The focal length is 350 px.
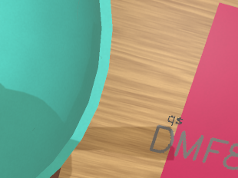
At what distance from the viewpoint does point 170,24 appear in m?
0.138

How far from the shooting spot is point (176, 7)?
0.136 meters

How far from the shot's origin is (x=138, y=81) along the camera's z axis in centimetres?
14.4

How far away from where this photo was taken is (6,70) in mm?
136

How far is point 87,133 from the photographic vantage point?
0.149 metres

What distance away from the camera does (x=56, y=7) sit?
0.121 metres

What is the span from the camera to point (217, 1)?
0.446 feet

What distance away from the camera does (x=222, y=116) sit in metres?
0.150

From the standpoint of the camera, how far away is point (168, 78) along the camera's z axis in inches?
5.67
